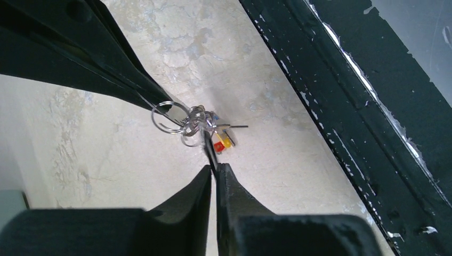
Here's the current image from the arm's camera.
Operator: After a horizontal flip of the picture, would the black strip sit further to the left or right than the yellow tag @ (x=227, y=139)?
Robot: left
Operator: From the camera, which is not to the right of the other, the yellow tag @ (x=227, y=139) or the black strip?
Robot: the yellow tag
